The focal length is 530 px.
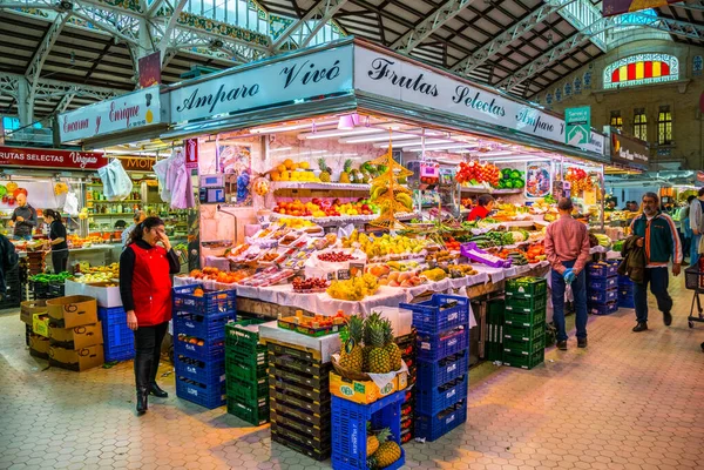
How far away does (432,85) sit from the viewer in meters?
5.46

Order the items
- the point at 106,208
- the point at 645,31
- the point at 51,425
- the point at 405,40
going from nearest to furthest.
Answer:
the point at 51,425 < the point at 106,208 < the point at 405,40 < the point at 645,31

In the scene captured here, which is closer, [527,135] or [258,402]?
[258,402]

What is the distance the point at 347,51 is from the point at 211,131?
195 cm

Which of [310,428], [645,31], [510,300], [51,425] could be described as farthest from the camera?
[645,31]

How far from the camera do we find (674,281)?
39.2ft

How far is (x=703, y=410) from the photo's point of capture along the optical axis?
4.51 m

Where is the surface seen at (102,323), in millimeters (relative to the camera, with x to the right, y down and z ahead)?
(-2790, 991, 5910)

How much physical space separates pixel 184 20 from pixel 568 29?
17886mm

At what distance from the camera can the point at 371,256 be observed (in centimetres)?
563

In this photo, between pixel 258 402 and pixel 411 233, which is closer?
pixel 258 402

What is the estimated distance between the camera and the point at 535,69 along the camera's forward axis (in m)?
27.1

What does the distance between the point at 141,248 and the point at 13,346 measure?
149 inches

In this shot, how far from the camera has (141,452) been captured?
149 inches

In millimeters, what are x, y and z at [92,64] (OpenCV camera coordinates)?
(-9527, -6258, 19359)

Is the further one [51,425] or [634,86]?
[634,86]

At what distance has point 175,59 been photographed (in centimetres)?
2066

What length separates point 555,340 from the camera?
6.58 metres

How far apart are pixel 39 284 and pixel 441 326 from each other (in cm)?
593

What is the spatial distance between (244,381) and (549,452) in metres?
2.36

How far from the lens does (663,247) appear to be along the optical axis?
6789 millimetres

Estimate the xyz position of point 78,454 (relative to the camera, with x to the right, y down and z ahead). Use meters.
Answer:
(-1.98, 1.58, 3.81)

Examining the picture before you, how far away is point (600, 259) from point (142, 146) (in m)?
7.34
